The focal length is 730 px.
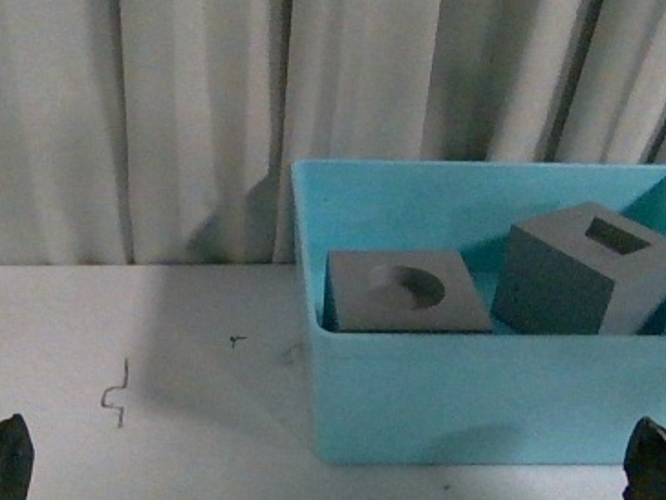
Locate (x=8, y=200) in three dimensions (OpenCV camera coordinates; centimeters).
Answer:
(-26.0, -4.0, 56.2)

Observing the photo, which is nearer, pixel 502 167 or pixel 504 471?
pixel 504 471

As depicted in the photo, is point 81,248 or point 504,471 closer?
point 504,471

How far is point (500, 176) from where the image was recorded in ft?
1.939

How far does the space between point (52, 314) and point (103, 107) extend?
0.165 m

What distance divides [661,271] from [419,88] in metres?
0.208

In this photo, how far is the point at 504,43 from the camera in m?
0.570

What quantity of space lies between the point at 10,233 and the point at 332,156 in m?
0.272

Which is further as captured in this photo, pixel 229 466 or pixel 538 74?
pixel 538 74

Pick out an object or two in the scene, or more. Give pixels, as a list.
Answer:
- box [540, 389]

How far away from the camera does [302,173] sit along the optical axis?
0.562 meters

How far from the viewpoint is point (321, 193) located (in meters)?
0.577

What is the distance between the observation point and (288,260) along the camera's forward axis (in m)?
0.631

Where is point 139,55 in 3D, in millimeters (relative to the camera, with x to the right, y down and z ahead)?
(-137, -138, 511)

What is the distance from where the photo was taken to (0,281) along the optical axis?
583mm

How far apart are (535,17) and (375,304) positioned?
0.249 m

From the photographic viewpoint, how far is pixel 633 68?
57.2 centimetres

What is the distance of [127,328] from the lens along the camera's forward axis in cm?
54.1
